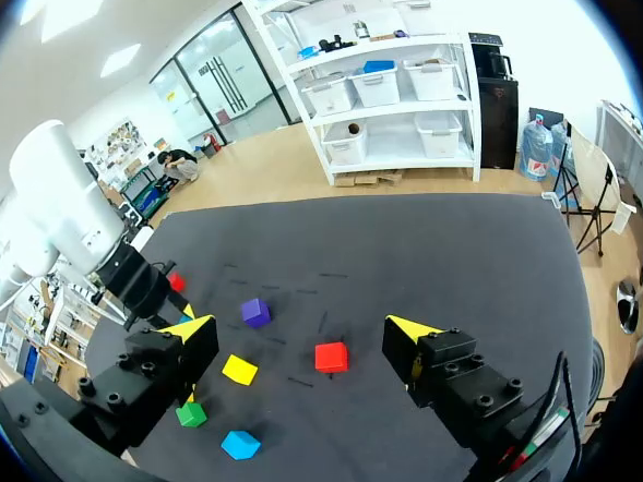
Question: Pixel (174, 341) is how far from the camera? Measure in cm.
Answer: About 6.5 cm from the camera.

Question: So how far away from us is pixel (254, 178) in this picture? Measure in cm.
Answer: 253.5 cm, roughly.

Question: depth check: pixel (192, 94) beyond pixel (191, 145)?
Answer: No

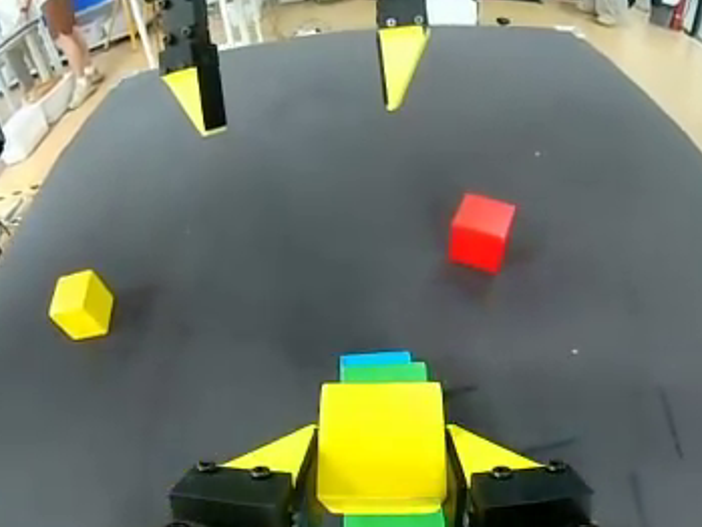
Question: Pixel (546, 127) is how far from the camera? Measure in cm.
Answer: About 32.7 cm from the camera.

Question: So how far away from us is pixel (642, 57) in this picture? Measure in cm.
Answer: 225.6 cm, roughly.

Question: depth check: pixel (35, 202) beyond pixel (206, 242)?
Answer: Yes

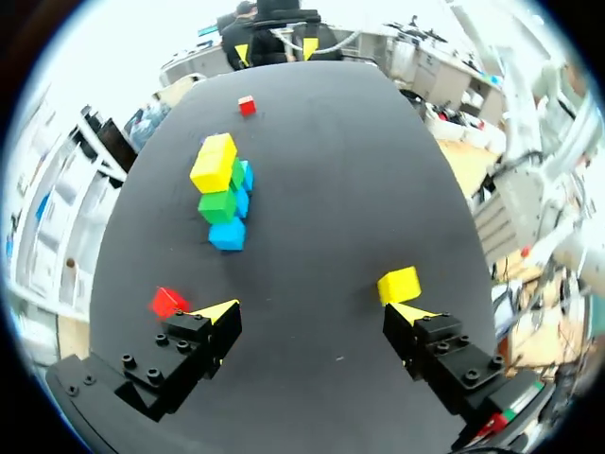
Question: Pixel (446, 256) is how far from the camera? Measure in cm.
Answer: About 21.1 cm from the camera.

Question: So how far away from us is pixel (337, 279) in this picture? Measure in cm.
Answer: 20.6 cm, roughly.

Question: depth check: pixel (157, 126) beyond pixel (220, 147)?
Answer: Yes

